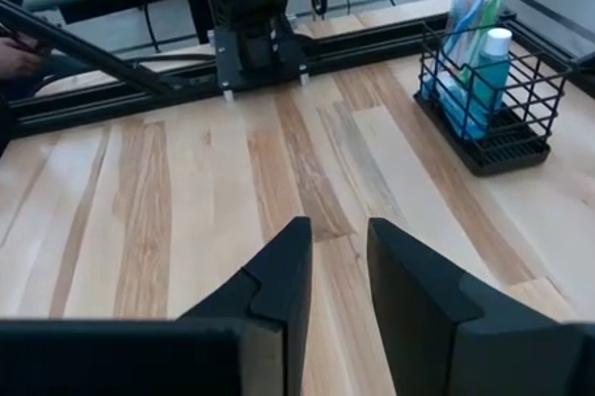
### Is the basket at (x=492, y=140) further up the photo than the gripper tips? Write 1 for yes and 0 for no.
1

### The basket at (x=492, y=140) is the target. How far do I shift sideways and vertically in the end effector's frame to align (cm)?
18.6 centimetres to the right, 7.8 centimetres down

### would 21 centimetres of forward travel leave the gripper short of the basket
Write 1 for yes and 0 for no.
1

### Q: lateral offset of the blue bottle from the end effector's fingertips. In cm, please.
18.2 centimetres to the right

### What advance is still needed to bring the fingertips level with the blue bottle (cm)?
33.5 centimetres

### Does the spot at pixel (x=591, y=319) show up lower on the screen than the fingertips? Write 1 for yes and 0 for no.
1

